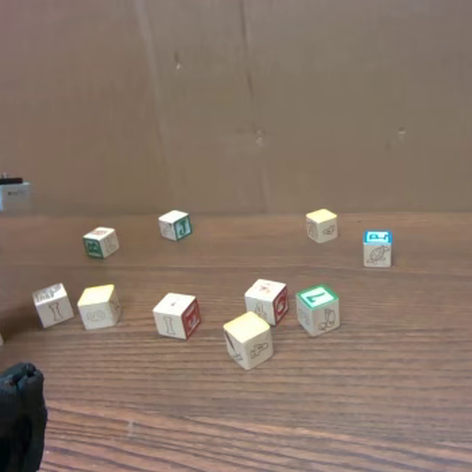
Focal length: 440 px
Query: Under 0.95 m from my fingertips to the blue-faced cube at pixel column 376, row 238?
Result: yes
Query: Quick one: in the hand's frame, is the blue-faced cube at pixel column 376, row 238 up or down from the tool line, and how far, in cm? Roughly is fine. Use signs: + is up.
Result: -14
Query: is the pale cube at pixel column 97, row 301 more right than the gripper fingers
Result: no
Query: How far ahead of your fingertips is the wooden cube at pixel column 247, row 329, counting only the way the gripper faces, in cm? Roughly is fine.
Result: 22
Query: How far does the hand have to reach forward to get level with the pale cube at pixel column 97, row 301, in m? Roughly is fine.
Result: 0.28
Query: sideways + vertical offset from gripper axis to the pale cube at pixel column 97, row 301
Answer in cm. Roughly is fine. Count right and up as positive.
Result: [-17, -17]
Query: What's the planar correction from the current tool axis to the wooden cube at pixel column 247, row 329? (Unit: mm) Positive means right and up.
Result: [-22, -156]
